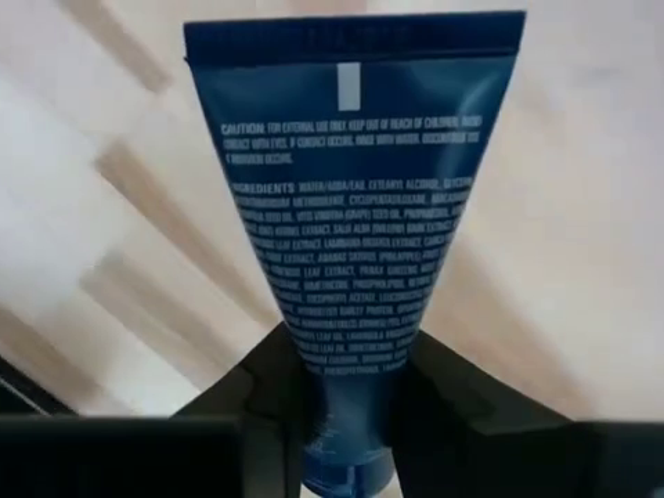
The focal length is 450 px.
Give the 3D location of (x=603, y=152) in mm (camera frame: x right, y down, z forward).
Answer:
(92, -33, 158)

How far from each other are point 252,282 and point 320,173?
119 millimetres

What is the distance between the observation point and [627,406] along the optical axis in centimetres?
20.1

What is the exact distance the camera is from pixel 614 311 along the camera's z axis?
0.182 m

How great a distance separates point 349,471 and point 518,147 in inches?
4.73

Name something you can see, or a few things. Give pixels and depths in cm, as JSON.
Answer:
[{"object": "flat dark navy tube", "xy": [352, 208], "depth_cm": 6.3}]

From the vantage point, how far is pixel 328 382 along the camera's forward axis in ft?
0.253

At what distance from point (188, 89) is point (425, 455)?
0.425ft

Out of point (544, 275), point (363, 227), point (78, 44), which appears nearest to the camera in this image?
point (363, 227)

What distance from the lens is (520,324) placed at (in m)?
0.184

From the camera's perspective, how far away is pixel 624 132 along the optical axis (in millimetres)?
155

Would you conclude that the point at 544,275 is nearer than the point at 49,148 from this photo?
No

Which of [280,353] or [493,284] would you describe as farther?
[493,284]

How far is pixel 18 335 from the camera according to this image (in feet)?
0.594

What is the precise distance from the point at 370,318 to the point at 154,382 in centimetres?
15.3

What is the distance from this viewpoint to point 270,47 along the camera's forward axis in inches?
2.12

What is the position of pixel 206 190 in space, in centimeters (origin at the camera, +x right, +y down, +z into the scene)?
(-4.5, -2.1, 15.9)

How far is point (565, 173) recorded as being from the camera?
6.32 inches
